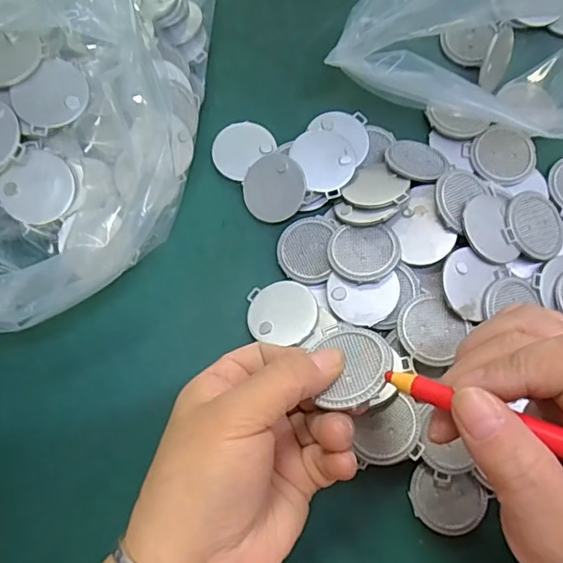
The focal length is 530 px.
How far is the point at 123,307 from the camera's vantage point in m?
0.32

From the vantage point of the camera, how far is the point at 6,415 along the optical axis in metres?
0.30

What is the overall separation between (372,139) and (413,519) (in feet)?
0.74

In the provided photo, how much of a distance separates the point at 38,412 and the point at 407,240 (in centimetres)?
23.3

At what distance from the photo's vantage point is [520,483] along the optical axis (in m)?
0.16

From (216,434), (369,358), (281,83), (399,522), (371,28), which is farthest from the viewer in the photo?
(281,83)

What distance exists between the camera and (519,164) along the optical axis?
1.100 ft

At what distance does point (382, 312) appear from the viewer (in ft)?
0.98

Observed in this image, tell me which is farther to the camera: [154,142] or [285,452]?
[154,142]

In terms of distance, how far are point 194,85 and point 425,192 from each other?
0.16 metres

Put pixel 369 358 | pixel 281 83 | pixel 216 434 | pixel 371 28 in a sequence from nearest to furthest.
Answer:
1. pixel 216 434
2. pixel 369 358
3. pixel 371 28
4. pixel 281 83

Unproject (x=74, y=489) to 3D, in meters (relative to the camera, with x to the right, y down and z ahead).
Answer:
(-0.115, 0.116, 0.294)

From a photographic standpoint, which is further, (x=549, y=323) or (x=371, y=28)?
(x=371, y=28)

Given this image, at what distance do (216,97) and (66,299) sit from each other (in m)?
0.16

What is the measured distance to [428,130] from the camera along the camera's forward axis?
0.34 m

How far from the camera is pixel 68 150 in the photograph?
0.29 metres

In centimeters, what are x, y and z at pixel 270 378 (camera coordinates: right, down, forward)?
(-0.4, 3.8, 20.5)

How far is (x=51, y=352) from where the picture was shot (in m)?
0.31

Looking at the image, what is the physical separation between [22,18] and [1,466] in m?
0.24

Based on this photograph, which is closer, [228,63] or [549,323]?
[549,323]

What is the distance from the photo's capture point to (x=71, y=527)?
289 millimetres

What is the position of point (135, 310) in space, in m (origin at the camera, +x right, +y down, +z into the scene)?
(-0.087, 0.017, 0.314)

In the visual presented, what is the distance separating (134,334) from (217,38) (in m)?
0.21
